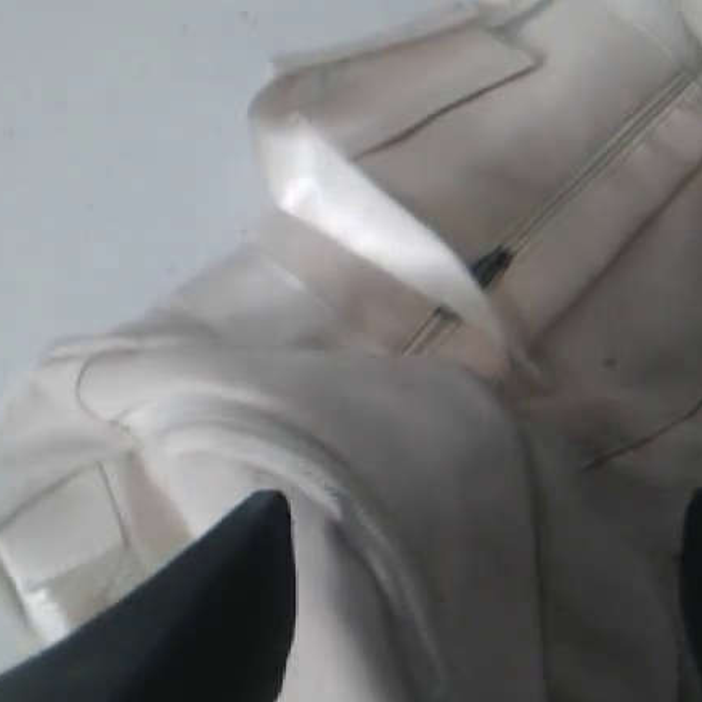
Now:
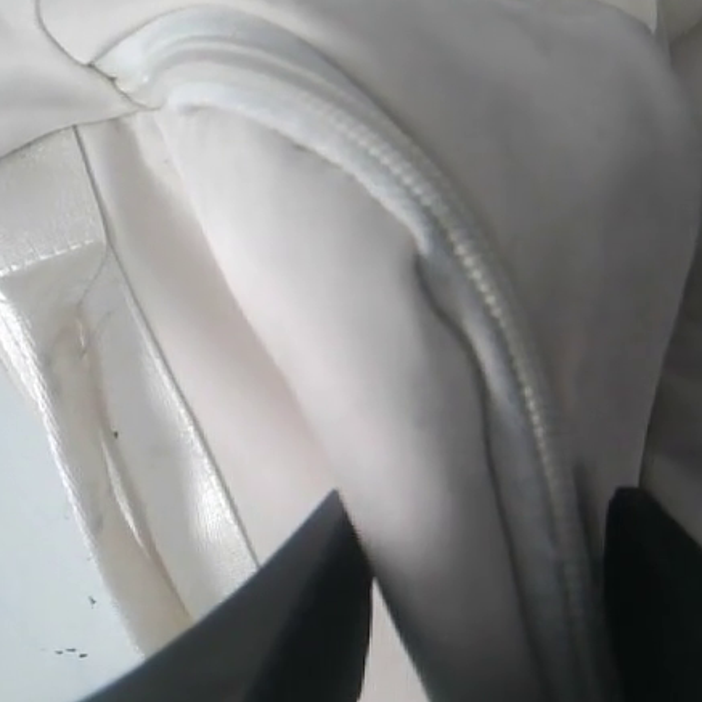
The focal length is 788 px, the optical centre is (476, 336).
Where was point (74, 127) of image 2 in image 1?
[99, 463]
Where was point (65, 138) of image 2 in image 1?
[92, 472]
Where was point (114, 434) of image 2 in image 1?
out of view
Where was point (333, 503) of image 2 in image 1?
on the gripper
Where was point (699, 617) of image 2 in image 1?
on the gripper
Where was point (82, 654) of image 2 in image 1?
out of view
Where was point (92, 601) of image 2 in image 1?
out of view
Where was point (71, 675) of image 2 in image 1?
out of view
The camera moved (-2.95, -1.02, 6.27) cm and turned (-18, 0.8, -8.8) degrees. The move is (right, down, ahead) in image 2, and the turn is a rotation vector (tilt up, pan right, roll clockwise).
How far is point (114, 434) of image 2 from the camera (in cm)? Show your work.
Same point in image 1: out of view, so can't triangulate
Depth ≈ 22.8 cm
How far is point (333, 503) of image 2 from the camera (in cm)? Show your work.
Same point in image 1: it moves with the camera, so can't triangulate
Depth ≈ 10.9 cm
